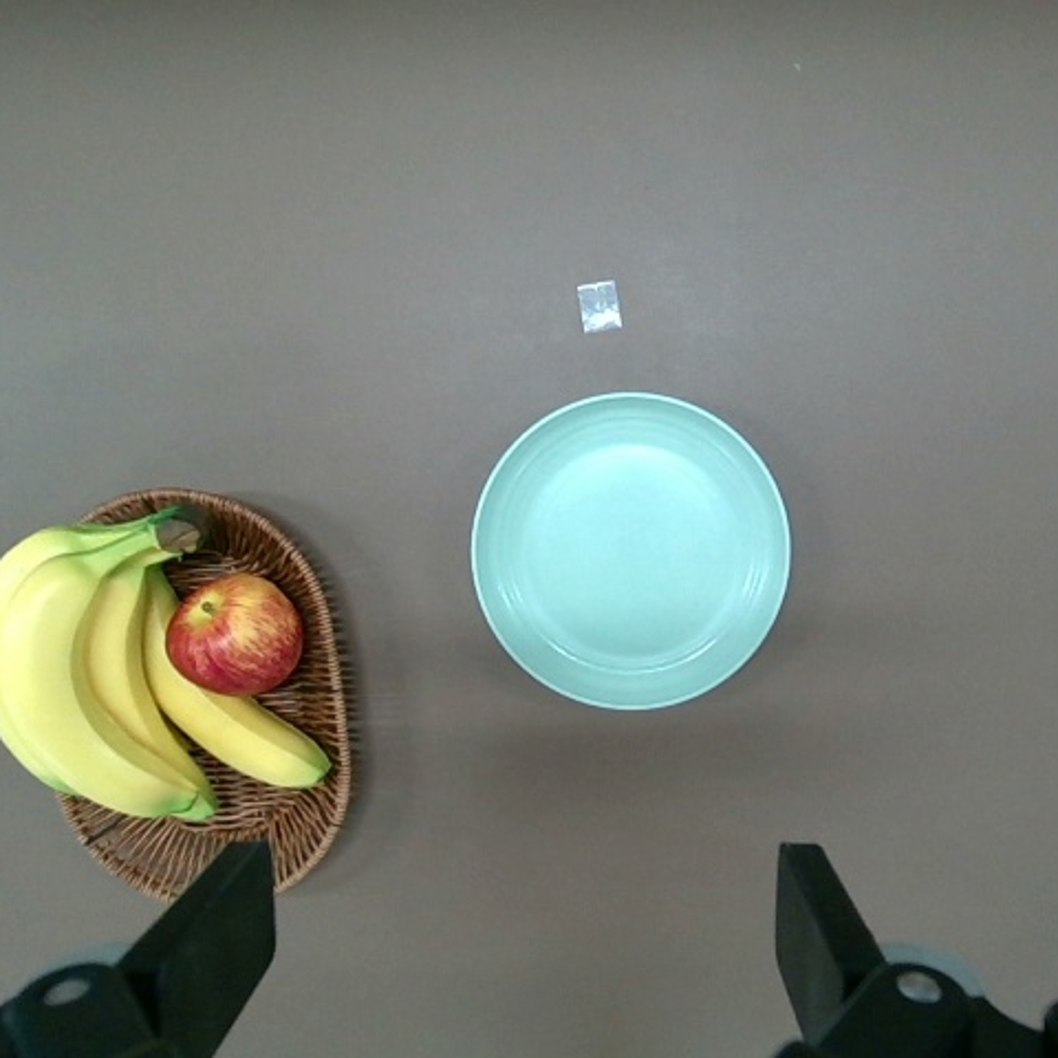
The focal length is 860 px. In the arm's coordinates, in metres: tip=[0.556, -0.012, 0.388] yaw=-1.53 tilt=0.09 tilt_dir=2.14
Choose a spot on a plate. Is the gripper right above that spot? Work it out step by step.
Plate: pixel (631, 534)
Spot straight below the gripper: (611, 555)
Gap right in the image ≈ 0.013 m
Gap up in the image ≈ 0.013 m
Image right, in the arm's axes = (cos(yaw), sin(yaw)) = (cos(-1.53), sin(-1.53)) = (0.041, -0.999)
Image up, in the arm's axes = (-sin(yaw), cos(yaw)) = (0.999, 0.041)
Move = gap right × image right + gap up × image up = 0.013 × (0.041, -0.999) + 0.013 × (0.999, 0.041) = (0.014, -0.012) m
Target = tip + move = (0.556, -0.012) + (0.014, -0.012) = (0.570, -0.024) m
Length of the move = √(0.014² + (-0.012)²) = 0.018 m
Lined up (within 0.02 m)? 0.018 < 0.02, so yes
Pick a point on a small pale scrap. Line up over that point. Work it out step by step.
Small pale scrap: pixel (598, 296)
Spot straight below the gripper: (611, 555)
Gap right in the image ≈ -0.005 m
Gap up in the image ≈ 0.163 m
Image right, in the arm's axes = (cos(yaw), sin(yaw)) = (cos(-1.53), sin(-1.53)) = (0.041, -0.999)
Image up, in the arm's axes = (-sin(yaw), cos(yaw)) = (0.999, 0.041)
Move = gap right × image right + gap up × image up = -0.005 × (0.041, -0.999) + 0.163 × (0.999, 0.041) = (0.163, 0.012) m
Target = tip + move = (0.556, -0.012) + (0.163, 0.012) = (0.719, 0.000) m
Length of the move = √(0.163² + 0.012²) = 0.163 m
Already lined up (within 0.02 m)? 0.163 ≥ 0.02, so no
